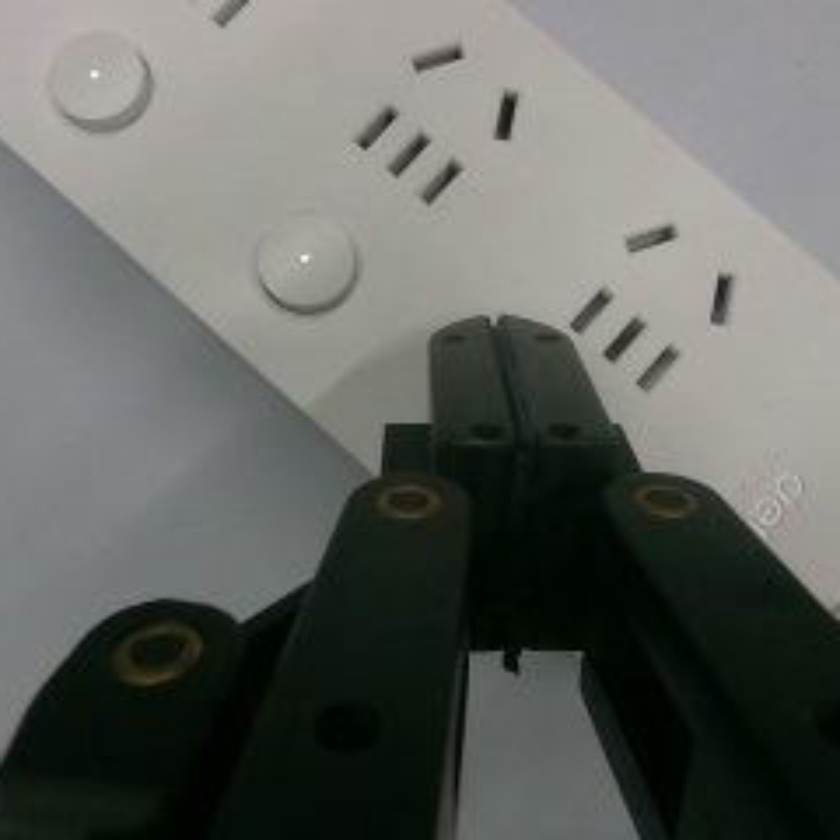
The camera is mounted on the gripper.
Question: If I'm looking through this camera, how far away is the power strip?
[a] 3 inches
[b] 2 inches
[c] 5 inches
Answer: [c] 5 inches

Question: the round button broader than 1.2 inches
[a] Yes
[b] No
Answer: [b] No

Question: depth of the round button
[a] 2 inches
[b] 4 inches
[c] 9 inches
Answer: [b] 4 inches

